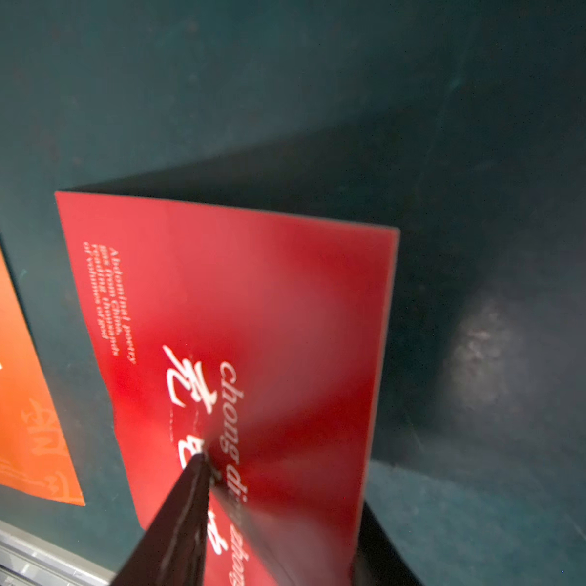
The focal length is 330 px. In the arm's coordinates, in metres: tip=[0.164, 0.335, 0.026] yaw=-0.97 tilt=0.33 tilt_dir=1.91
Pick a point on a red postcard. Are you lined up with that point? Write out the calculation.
Red postcard: pixel (236, 284)
Spot straight below the gripper: (254, 477)
Gap right in the picture ~ -0.003 m
Gap up in the picture ~ 0.058 m
Picture right, in the arm's axes = (cos(yaw), sin(yaw)) = (cos(-0.97), sin(-0.97)) = (0.565, -0.825)
Picture up, in the arm's axes = (-sin(yaw), cos(yaw)) = (0.825, 0.565)
Move = gap right * picture right + gap up * picture up = -0.003 * (0.565, -0.825) + 0.058 * (0.825, 0.565) = (0.046, 0.035) m
Goal = tip + move = (0.164, 0.335) + (0.046, 0.035) = (0.210, 0.370) m
Distance to move = sqrt(0.046**2 + 0.035**2) = 0.058 m
Lined up (within 0.02 m)? 0.058 >= 0.02, so no
